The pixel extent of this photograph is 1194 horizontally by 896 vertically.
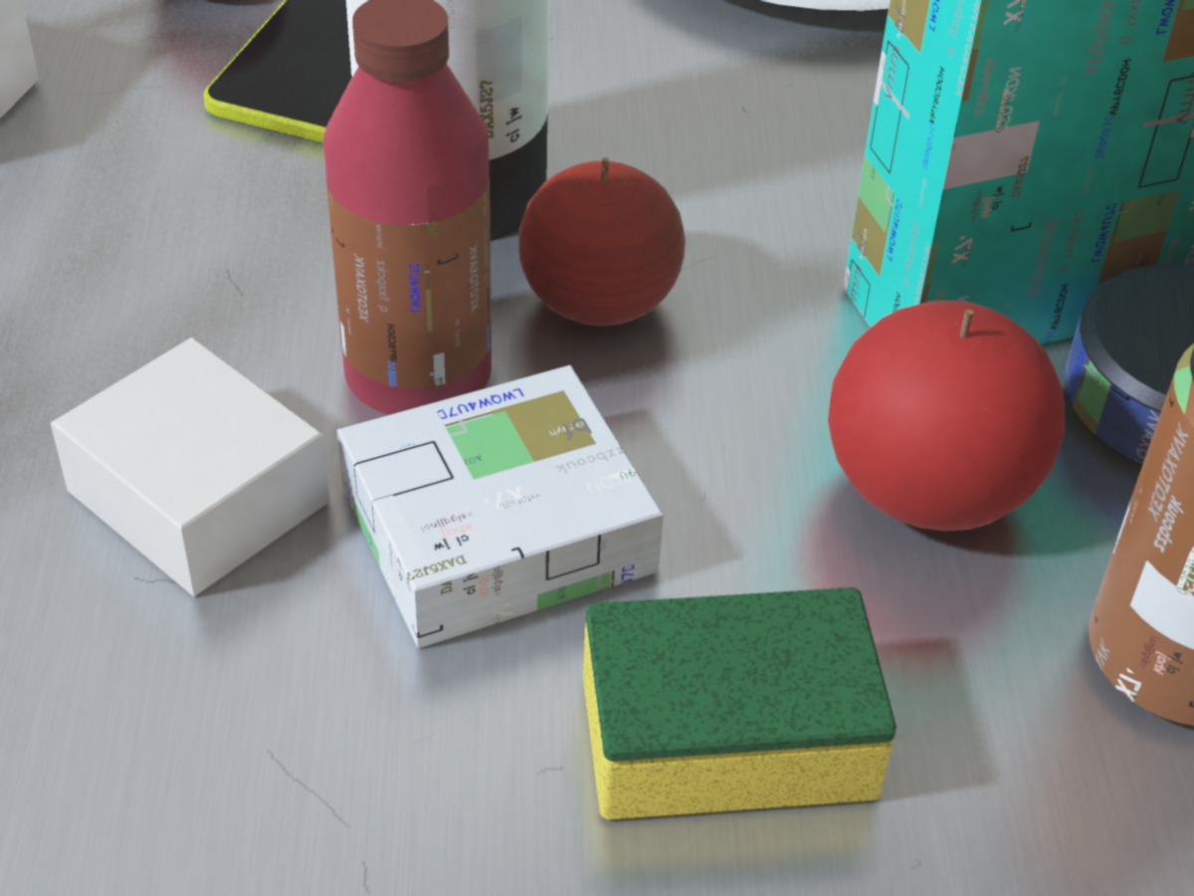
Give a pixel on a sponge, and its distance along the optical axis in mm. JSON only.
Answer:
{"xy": [734, 703], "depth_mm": 541}

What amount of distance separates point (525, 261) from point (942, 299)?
0.152m

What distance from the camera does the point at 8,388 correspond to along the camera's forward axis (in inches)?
26.58

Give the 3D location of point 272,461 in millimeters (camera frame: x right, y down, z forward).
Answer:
(-106, 4, 606)

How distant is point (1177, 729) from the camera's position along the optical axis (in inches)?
23.02

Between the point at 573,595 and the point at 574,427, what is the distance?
0.189 feet

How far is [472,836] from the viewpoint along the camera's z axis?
54.9 cm

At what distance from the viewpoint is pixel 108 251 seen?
2.396ft

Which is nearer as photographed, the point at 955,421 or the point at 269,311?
the point at 955,421

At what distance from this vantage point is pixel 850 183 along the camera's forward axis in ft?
2.544

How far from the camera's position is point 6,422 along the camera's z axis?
2.175ft

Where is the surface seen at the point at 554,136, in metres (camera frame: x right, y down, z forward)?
(-0.018, -0.132, 0.792)

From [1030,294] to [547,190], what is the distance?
7.13 inches

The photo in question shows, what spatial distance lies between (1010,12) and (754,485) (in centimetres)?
18.0

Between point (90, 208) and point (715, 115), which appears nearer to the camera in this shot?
point (90, 208)

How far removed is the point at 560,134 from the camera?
2.602 feet

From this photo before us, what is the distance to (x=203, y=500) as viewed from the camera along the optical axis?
59.3 centimetres
